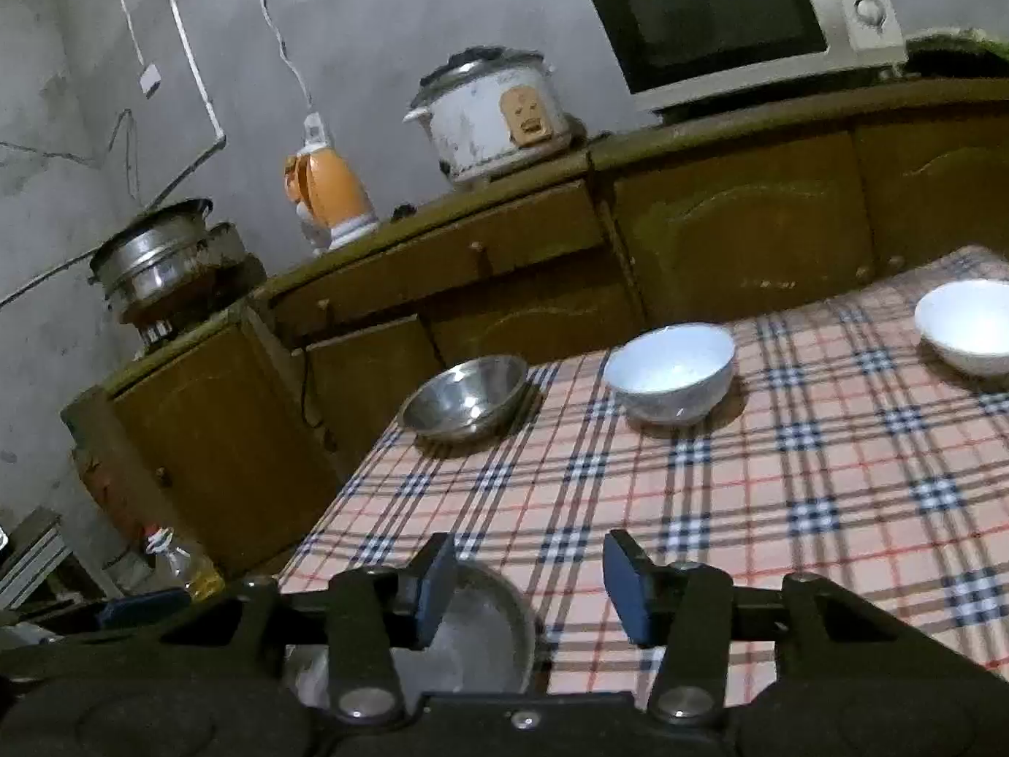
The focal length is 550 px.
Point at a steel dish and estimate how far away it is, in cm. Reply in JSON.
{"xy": [480, 384], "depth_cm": 70.5}
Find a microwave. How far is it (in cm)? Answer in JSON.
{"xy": [724, 14], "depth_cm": 61.5}
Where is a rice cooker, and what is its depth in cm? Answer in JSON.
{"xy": [492, 117], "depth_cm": 88.6}
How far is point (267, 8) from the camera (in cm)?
114.5
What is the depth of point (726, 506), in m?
0.411
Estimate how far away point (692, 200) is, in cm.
72.9
